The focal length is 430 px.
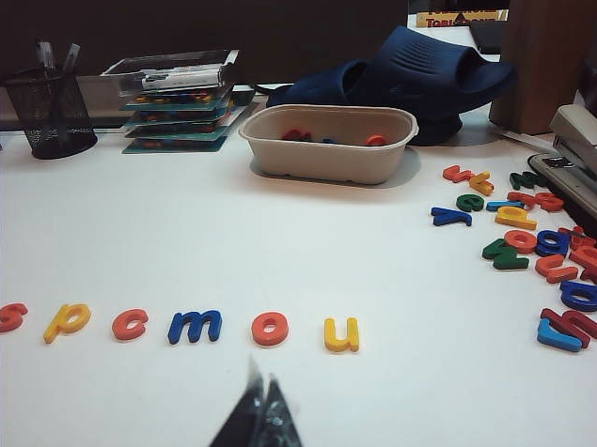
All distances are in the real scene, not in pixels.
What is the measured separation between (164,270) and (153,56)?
415 mm

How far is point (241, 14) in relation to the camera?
645mm

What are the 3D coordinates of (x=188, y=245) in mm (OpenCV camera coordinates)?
(-96, 19, 376)

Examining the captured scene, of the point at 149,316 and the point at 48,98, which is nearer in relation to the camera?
the point at 149,316

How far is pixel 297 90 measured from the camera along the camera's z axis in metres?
0.571

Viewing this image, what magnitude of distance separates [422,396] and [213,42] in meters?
0.611

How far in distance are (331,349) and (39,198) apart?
380 millimetres

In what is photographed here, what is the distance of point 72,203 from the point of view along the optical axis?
1.500 feet

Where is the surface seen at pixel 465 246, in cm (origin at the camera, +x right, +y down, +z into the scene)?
(13.5, 1.9, 34.5)

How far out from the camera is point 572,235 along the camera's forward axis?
339 millimetres

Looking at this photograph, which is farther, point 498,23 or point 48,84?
point 498,23

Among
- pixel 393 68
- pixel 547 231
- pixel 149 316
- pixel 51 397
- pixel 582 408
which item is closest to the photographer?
pixel 582 408

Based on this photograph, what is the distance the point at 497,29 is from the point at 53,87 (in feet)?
2.910

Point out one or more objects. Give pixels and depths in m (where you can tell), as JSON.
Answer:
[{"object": "table", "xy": [140, 233], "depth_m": 0.398}, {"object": "beige tray", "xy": [328, 143]}]

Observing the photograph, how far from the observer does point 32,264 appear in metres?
0.370

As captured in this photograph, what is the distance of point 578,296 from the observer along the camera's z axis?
0.955ft

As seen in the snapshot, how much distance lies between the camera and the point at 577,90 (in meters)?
0.529

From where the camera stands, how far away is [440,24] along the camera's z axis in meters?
1.078
